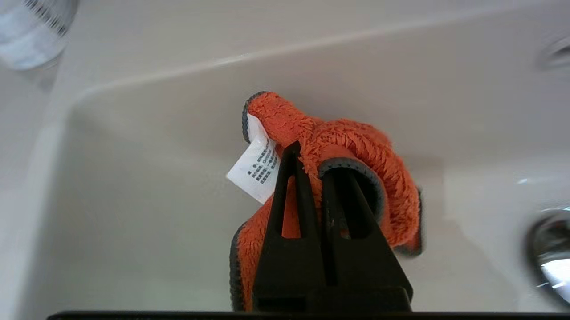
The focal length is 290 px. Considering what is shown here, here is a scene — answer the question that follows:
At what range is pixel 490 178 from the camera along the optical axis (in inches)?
8.23

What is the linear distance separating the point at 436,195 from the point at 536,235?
6.6cm

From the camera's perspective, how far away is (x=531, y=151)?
207 millimetres

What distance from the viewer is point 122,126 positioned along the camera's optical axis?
0.594ft

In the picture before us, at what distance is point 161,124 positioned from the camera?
0.625 feet

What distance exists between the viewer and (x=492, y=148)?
210 millimetres

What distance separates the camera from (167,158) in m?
0.20

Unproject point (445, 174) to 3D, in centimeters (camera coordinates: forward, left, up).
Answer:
(21.3, -11.8, -0.8)

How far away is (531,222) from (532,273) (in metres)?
0.03

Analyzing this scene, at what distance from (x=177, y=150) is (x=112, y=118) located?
0.145 feet

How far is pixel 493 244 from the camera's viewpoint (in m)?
0.19

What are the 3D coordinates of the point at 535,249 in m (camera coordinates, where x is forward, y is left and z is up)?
(0.190, -0.165, -0.056)

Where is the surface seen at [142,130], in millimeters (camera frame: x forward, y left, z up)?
(187, 93, 22)

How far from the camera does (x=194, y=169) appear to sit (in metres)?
0.21

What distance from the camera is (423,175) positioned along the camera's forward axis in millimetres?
216
